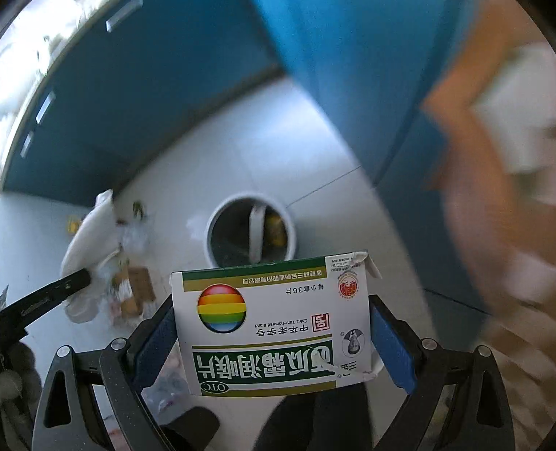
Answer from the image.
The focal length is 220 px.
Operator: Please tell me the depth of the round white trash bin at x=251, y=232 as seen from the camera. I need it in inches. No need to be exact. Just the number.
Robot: 24
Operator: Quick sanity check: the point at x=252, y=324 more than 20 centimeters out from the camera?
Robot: no
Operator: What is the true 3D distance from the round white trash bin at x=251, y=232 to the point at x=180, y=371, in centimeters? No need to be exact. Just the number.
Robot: 77
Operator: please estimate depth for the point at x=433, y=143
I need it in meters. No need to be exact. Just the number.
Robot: 0.24
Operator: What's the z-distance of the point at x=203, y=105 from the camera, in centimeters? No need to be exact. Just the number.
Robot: 82
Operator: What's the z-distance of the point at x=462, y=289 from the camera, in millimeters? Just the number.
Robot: 307
